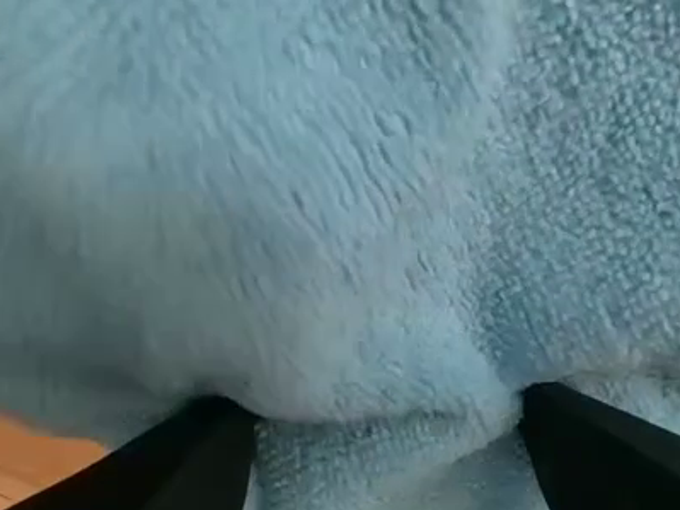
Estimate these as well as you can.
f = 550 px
Operator: What's the straight-line gap from fingertip to the towel seen at (353, 212)? [cm] Return JSON.
Robot: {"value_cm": 4.7}
